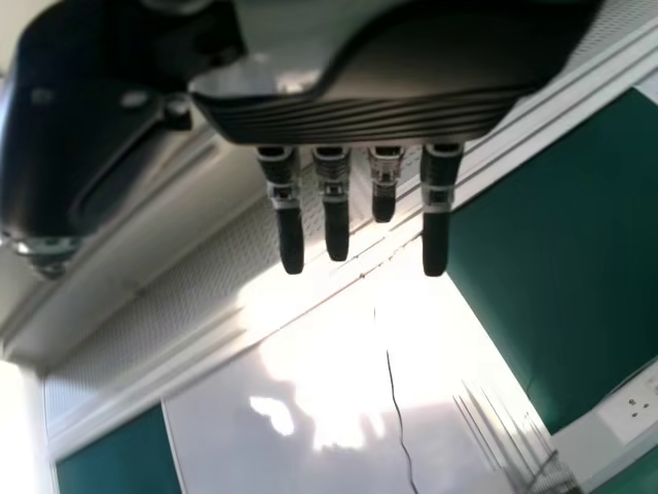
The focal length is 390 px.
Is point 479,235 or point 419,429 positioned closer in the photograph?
point 419,429

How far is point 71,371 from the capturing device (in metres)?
1.08

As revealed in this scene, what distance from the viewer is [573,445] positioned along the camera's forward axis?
486 mm

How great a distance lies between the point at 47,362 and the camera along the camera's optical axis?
3.691 ft

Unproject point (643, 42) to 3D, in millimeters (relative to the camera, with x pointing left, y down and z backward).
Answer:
(-706, -496, -694)

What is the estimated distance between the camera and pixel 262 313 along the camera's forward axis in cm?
86.8

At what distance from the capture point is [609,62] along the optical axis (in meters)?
0.73

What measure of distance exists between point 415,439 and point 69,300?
103.0cm

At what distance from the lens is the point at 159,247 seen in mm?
1007

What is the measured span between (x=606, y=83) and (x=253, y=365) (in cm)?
101.7

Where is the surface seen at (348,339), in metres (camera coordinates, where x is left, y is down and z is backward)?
(0.007, 0.186, -0.770)

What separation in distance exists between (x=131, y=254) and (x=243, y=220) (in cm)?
33.0

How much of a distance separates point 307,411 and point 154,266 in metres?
0.64

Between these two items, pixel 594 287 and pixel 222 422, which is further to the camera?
pixel 222 422

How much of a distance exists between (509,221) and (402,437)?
0.45 m

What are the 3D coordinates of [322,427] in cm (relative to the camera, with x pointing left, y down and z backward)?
(5.7, 35.0, -70.6)

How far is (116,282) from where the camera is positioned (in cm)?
101.5

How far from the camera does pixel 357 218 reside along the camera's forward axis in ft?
2.90

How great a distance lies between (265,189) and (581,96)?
2.700 ft

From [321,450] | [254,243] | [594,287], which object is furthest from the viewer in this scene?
[254,243]

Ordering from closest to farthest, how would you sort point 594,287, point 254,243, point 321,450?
point 594,287 → point 321,450 → point 254,243

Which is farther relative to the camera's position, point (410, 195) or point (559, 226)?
point (410, 195)

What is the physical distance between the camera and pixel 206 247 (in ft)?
3.42
